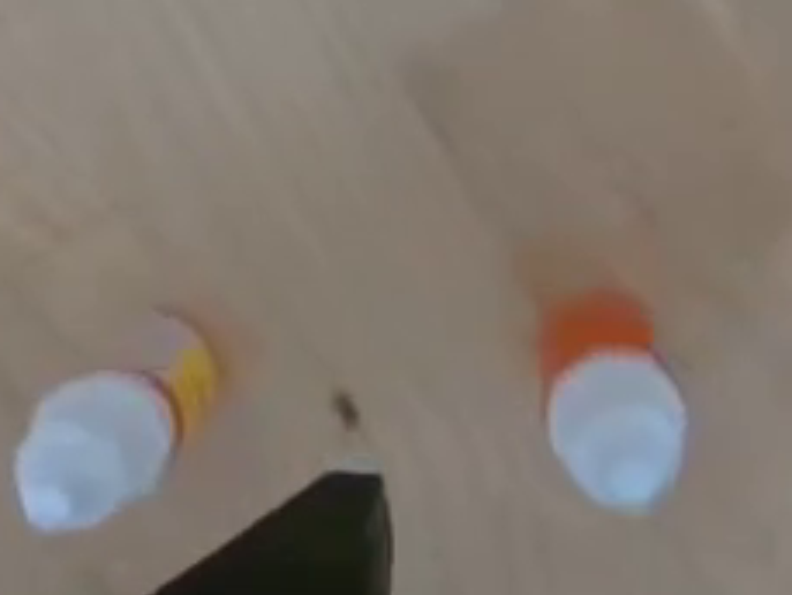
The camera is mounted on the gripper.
The whitish cap at column 98, row 444 is how far from the camera?
Options: 14 cm | 90 cm | 49 cm | 26 cm
14 cm
Width across the whitish cap at column 98, row 444, please.
Options: 2 cm | 1 cm
2 cm
